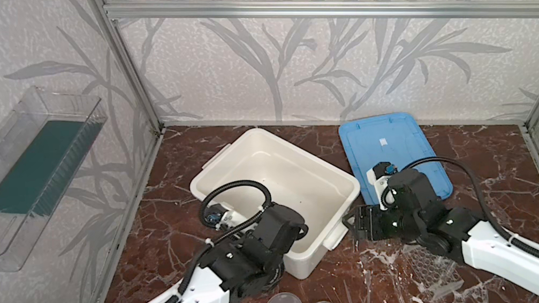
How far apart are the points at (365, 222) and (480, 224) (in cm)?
22.0
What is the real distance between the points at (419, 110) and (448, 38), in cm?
26.0
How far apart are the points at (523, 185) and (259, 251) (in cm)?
81.8
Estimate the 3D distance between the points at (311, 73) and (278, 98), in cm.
13.9
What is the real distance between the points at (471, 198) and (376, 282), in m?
0.363
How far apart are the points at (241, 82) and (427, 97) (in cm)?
56.6
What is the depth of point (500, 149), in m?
1.185
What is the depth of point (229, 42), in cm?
106.0
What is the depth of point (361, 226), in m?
0.746
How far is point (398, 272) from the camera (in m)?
0.927
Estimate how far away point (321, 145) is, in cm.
118.9
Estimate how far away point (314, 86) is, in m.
1.179
